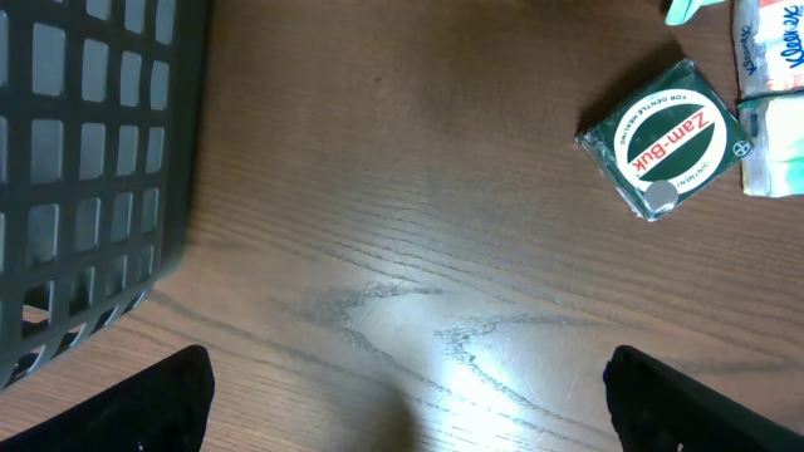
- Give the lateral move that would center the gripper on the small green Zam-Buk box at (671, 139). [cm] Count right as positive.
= +14.2
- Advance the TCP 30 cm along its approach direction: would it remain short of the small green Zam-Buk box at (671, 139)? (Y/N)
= N
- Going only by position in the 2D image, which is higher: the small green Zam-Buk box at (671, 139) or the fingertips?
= the small green Zam-Buk box at (671, 139)
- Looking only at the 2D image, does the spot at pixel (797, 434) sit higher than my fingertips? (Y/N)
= N
